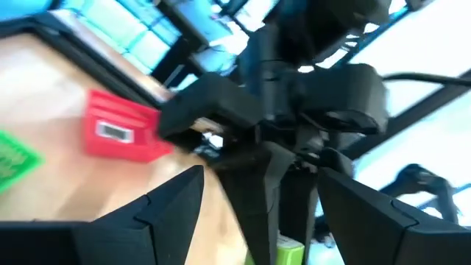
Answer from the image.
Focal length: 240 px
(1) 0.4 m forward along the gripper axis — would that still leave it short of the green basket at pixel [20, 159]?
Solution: No.
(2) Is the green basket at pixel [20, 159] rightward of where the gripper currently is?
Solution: No.
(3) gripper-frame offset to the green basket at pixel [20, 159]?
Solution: Left 0.263 m / down 0.065 m / forward 0.150 m.
